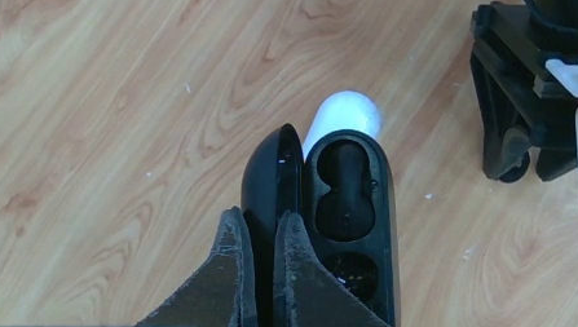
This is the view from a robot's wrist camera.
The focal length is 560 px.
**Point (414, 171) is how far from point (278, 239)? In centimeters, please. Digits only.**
24.5

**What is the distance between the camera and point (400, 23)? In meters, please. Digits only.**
0.366

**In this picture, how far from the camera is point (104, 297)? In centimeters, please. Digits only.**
37.3

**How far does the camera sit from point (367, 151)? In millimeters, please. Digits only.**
158

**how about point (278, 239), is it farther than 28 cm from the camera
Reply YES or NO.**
NO

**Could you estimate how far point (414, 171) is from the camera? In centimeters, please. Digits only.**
35.2

